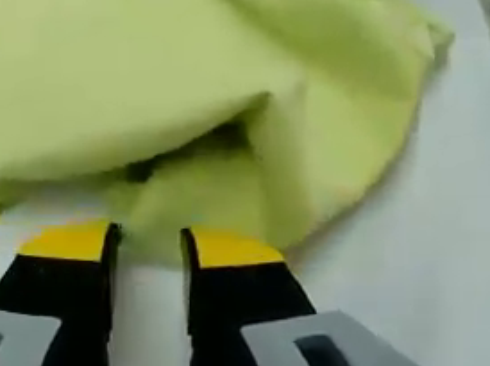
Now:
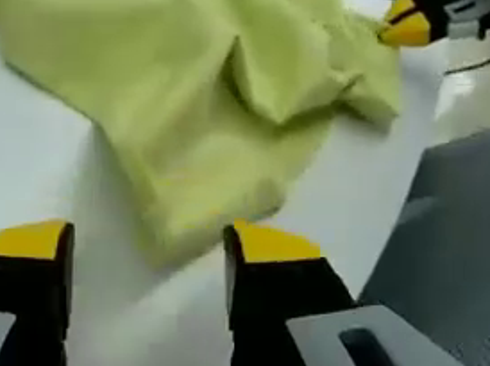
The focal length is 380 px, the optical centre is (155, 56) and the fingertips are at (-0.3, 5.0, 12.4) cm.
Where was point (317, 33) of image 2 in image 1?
[367, 5]
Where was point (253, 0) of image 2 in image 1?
[281, 5]
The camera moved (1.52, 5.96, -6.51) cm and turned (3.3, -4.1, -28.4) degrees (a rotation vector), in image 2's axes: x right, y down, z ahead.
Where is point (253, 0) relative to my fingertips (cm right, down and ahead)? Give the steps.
In image 1: (281, 5)
Lens distortion: small
With the camera's turn undone = (281, 5) rotated by (-3.3, 4.1, 28.4) degrees = (315, 100)
Disparity in y = 100 − 0 = 100 px
Pixels from centre = 100 − 56 = 44 px
Depth = (focal length × move down − pixels from centre × move ahead) / disparity = (380 × 5.96 − 44 × (-6.51)) / 100 = (2264.8 − (-286.44)) / 100 = 2551.24 / 100 = 25.5 cm
Right of the camera = (x − centre x) × depth / focal length = (253 − 155) × 25.5 / 380 = 6.6 cm
Down from the camera = (y − centre y) × depth / focal length = (0 − 56) × 25.5 / 380 = -3.8 cm
From the fingertips = (right, down, depth) − fingertips = (6.6, -3.8, 25.5) − (-0.3, 5.0, 12.4) = (6.9, -8.8, 13.1) cm
Between the fingers? no
